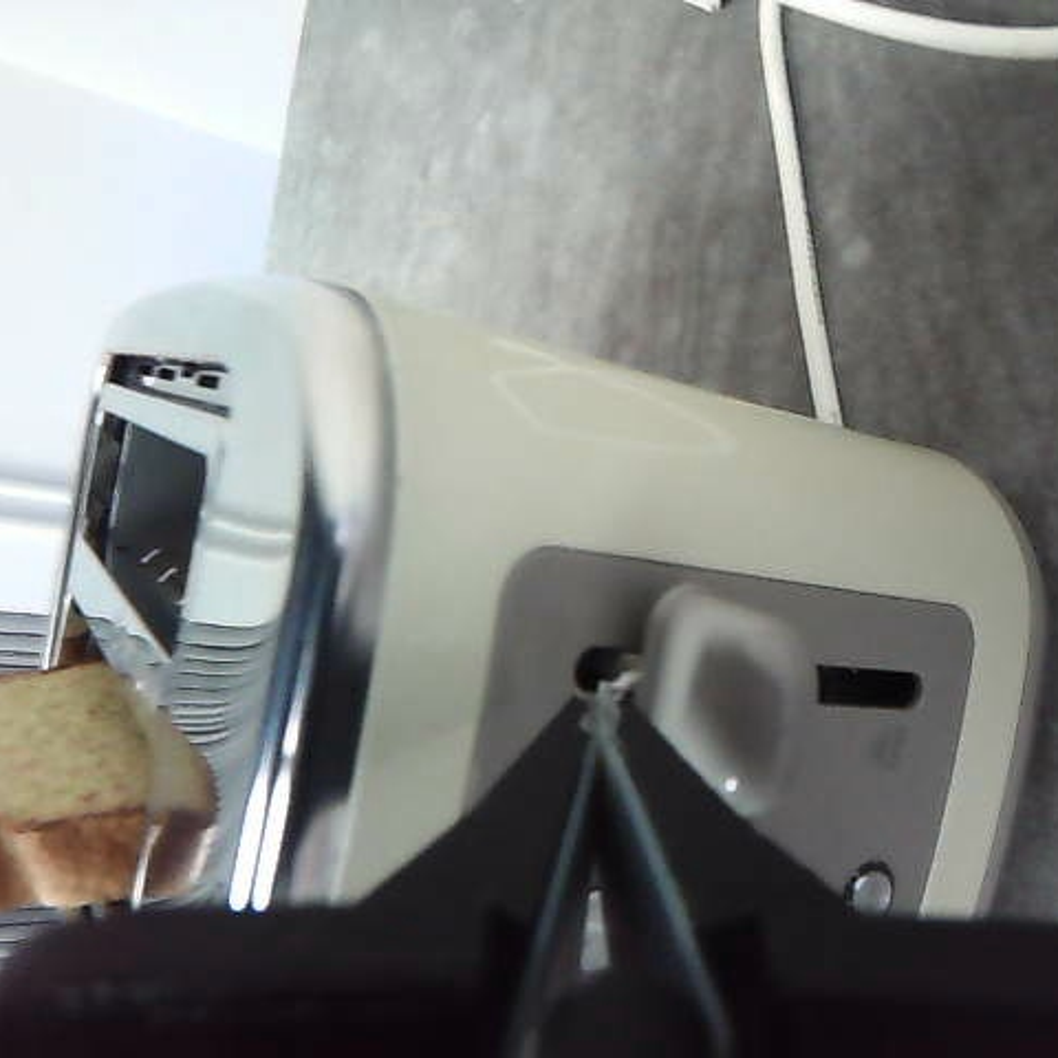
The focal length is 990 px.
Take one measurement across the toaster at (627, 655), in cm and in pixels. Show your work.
Physical size ~ 25.9 cm
Edge pixels: (66, 559), (1031, 725)
Size in pixels = sqrt((1031 - 66)**2 + (725 - 559)**2) = 979 px
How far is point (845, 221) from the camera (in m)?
0.310
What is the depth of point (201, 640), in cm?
16.6
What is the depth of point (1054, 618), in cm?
23.7
